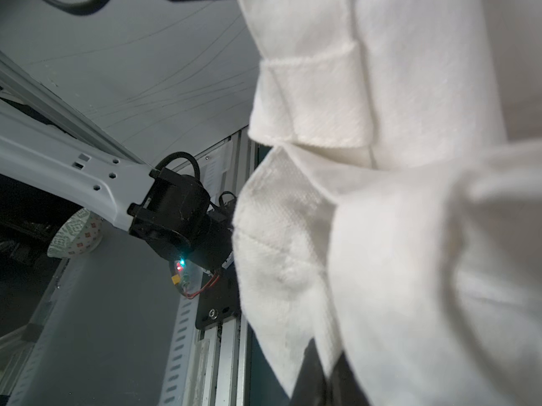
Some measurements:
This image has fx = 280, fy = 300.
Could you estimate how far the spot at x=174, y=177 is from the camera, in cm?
Maybe 35.6 cm.

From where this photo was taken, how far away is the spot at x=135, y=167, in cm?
Approximately 34.2 cm.

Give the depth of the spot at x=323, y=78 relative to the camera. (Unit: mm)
Its depth is about 81 mm.

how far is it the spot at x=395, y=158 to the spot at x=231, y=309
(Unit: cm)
Roughly 34.5 cm.

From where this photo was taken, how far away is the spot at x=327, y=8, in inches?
That's 2.9 in.

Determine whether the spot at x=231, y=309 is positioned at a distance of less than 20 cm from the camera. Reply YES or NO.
NO

